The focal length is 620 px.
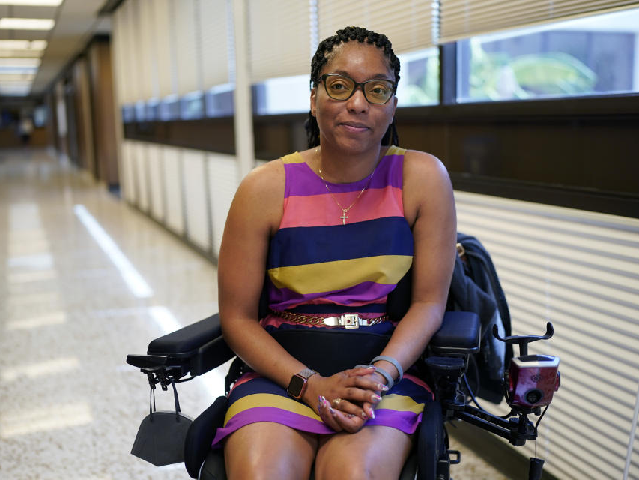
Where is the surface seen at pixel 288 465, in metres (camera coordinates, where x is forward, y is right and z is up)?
(1.27, -0.06, -0.46)

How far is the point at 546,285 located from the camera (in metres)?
2.04

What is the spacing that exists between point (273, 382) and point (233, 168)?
369cm

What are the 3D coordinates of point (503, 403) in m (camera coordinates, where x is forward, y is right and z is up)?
(2.31, 0.69, -0.61)

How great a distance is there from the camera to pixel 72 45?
41.9 ft

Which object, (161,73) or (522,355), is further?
(161,73)

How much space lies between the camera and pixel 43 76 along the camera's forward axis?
67.6 ft

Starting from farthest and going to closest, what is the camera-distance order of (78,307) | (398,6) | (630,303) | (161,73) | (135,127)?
(135,127) > (161,73) > (78,307) > (398,6) > (630,303)

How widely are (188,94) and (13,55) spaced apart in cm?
985

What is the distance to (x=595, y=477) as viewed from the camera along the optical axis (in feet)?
6.15

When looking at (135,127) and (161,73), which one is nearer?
(161,73)

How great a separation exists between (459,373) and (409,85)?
8.31ft

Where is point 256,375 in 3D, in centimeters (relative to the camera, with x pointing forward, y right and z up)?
(154, -16, -33)

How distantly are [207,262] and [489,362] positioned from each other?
14.1ft

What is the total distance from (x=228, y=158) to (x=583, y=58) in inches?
116

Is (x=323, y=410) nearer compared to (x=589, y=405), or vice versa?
(x=323, y=410)

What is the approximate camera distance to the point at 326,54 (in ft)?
4.94

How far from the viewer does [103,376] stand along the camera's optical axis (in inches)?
126

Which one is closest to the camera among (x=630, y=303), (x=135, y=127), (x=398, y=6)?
(x=630, y=303)

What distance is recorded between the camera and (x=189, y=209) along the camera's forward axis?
21.4ft

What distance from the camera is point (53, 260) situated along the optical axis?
6.01m

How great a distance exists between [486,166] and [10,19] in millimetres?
9183

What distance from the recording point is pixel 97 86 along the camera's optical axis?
42.0ft
